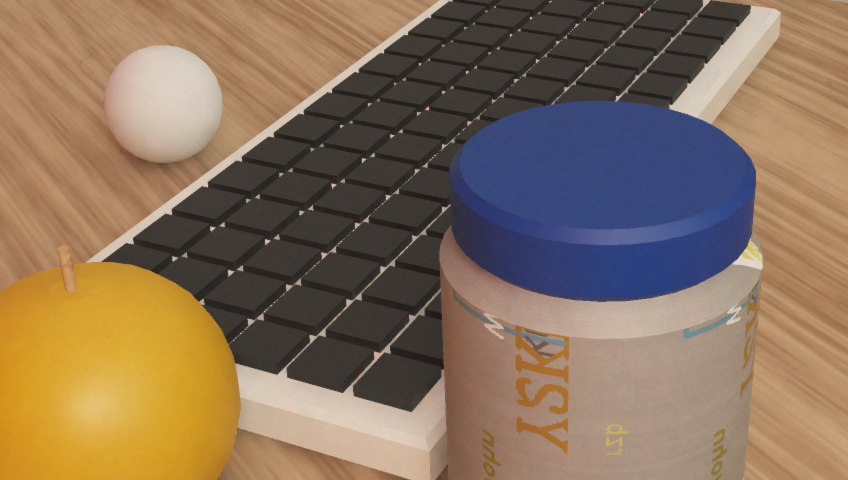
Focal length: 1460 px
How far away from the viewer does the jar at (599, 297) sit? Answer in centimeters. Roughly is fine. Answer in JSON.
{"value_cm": 26}
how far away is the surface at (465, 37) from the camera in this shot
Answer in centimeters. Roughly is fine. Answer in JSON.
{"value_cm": 55}
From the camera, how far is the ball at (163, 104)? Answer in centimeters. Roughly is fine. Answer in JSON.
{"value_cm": 48}
